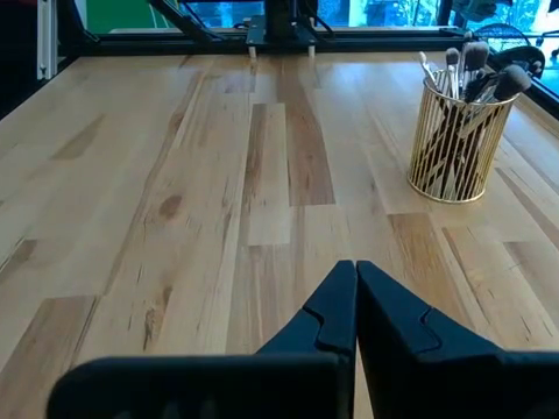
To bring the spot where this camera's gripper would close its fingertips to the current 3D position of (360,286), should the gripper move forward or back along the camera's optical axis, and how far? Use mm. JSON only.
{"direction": "back", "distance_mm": 21}

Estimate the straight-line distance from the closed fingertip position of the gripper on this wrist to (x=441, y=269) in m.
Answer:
0.206

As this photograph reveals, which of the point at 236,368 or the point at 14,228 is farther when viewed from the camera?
the point at 14,228

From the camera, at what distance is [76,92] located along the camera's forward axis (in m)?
0.580

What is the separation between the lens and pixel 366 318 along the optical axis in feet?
0.280

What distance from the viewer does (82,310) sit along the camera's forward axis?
0.913 ft

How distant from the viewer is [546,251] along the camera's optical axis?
287 millimetres

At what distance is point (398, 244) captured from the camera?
1.004ft

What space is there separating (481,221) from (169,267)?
26.8 centimetres

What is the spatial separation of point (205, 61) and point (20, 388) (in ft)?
1.857

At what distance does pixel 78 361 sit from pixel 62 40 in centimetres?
62.9

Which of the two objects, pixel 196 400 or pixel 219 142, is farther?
pixel 219 142

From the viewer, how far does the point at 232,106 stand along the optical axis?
0.527 metres

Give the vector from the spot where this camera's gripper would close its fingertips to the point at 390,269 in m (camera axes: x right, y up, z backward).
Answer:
(0.063, -0.028, -0.179)

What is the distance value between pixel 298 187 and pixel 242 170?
0.219 feet

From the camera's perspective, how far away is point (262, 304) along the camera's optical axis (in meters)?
0.271

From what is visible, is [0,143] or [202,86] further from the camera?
[202,86]

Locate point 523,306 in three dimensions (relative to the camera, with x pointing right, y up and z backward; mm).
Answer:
(174, -70, -250)

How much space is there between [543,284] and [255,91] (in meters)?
0.445

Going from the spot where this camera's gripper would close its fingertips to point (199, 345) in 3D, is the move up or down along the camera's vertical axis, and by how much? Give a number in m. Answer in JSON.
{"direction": "down", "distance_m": 0.069}

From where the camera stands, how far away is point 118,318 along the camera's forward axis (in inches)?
10.65

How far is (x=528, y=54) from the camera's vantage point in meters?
0.577

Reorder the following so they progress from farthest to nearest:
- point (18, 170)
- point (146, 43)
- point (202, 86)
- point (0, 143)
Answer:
point (146, 43) > point (202, 86) > point (0, 143) > point (18, 170)

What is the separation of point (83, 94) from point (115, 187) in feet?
0.855

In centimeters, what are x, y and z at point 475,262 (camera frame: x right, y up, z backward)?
(15.7, -4.2, -28.5)

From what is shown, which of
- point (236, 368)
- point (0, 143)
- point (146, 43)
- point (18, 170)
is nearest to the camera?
point (236, 368)

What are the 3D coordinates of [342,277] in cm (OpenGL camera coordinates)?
(1.6, -1.7, -9.1)
